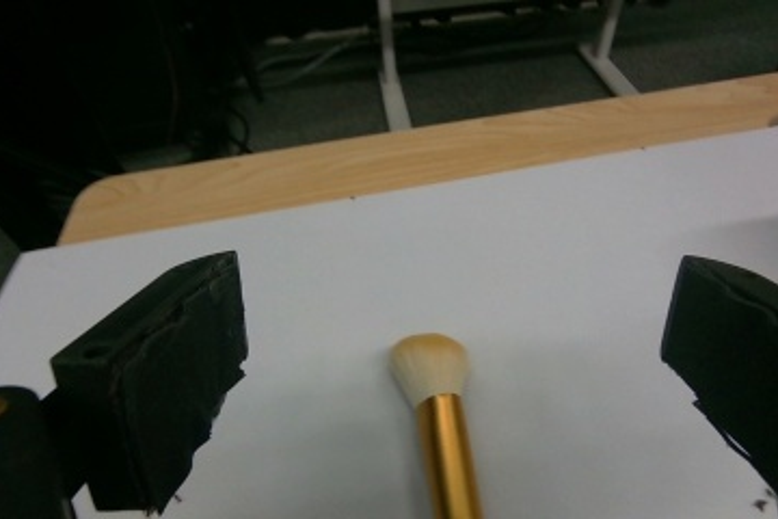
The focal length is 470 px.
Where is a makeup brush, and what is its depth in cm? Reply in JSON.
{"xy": [428, 355], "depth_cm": 19.3}
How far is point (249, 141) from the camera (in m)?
1.501
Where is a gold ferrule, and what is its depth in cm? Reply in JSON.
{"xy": [439, 414], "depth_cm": 18.2}
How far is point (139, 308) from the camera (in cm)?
7.2
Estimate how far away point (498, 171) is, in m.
0.343
